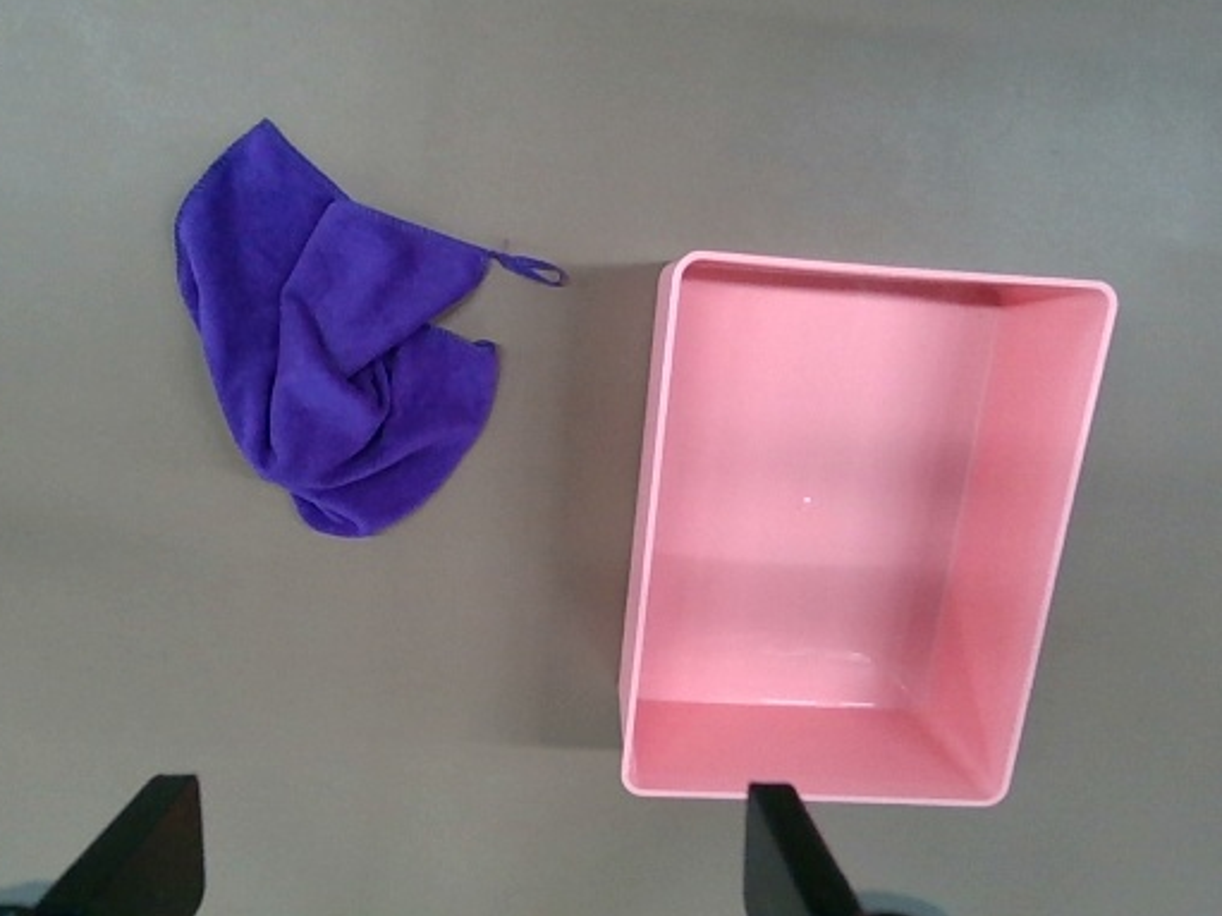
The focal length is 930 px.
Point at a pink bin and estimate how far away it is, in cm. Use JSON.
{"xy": [864, 434], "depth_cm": 60.1}
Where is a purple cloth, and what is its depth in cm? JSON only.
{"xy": [355, 400], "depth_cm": 55.5}
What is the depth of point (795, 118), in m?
0.55
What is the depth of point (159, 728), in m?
0.64
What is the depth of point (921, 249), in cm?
57.5
